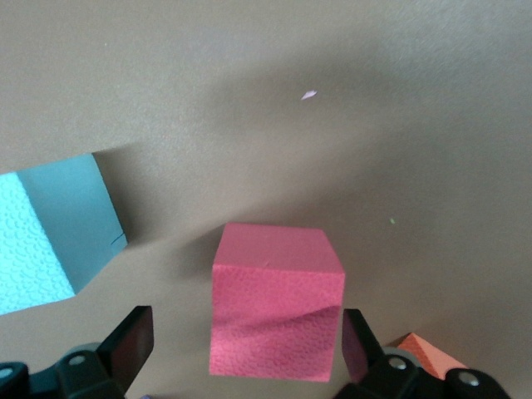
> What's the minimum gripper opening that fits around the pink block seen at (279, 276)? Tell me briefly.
About 5.9 cm across.
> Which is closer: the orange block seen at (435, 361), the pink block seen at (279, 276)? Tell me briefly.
The pink block, by the look of it.
